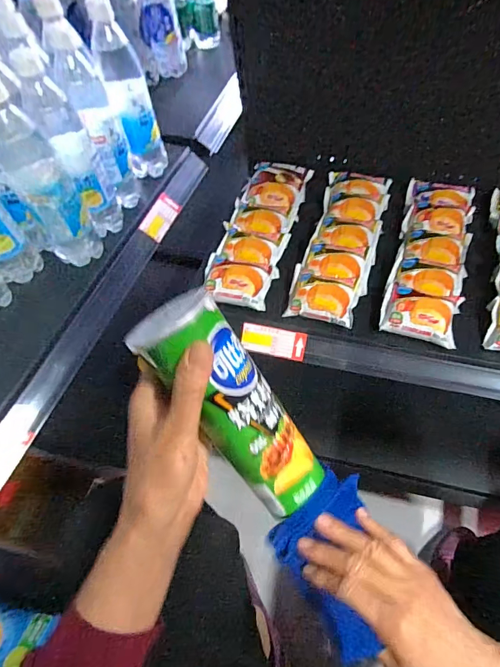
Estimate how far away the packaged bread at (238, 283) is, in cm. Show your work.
Edges: (204, 274), (268, 292)
True span ≈ 9.7 cm
Apparent span = √((268 − 204)² + (292 − 274)²) = 66 px
Focal length ≈ 390 px
Depth = focal length × true span / apparent span = 390 × 9.7 / 66 = 57.3 cm
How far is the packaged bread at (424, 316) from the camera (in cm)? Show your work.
Edges: (381, 308), (453, 325)
True span ≈ 10.3 cm
Apparent span = √((453 − 381)² + (325 − 308)²) = 74 px
Depth = focal length × true span / apparent span = 390 × 10.3 / 74 = 54.3 cm
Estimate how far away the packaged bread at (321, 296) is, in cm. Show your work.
Edges: (290, 287), (357, 303)
True span ≈ 9.9 cm
Apparent span = √((357 − 290)² + (303 − 287)²) = 69 px
Depth = focal length × true span / apparent span = 390 × 9.9 / 69 = 56.0 cm
